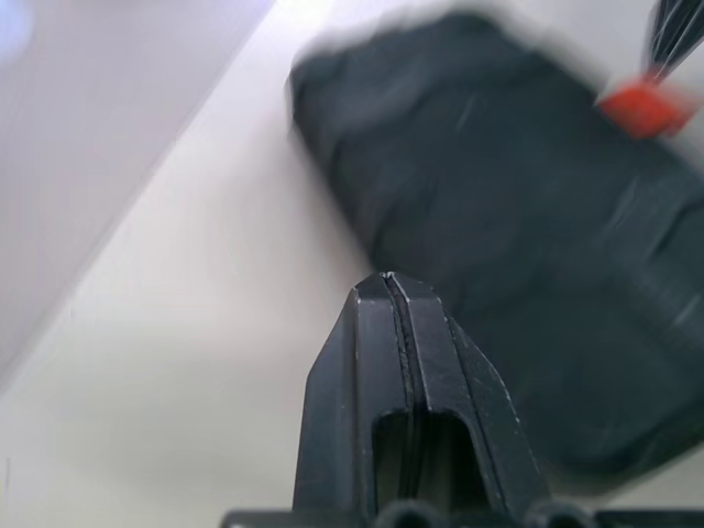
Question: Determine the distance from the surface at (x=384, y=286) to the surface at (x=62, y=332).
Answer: Best guess: 178 millimetres.

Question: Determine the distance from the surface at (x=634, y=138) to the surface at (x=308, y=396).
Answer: Best guess: 190 millimetres.

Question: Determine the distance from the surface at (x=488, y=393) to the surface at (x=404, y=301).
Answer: Best guess: 21 millimetres.

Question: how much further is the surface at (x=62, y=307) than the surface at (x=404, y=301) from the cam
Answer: Depth difference is 124 millimetres.

